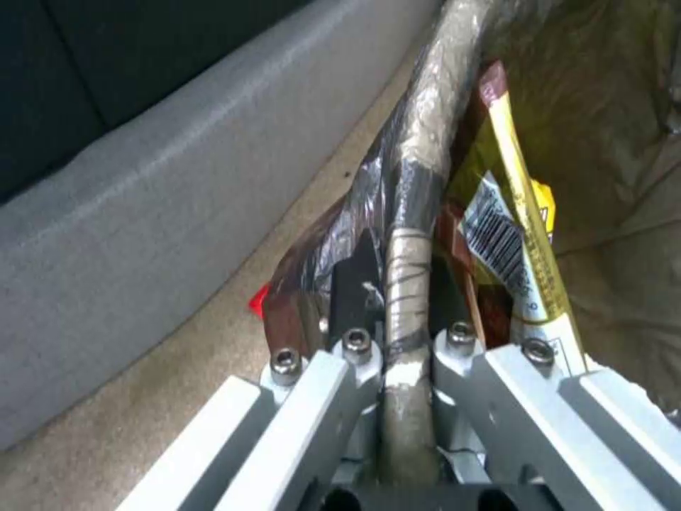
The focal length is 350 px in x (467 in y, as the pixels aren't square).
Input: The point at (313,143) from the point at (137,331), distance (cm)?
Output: 22.3 cm.
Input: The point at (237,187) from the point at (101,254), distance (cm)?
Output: 11.4 cm.
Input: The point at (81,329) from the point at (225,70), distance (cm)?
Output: 19.4 cm.
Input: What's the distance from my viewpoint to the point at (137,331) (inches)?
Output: 11.9 in.
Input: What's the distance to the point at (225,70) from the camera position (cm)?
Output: 29.5 cm.
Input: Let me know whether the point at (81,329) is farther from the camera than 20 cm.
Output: Yes.
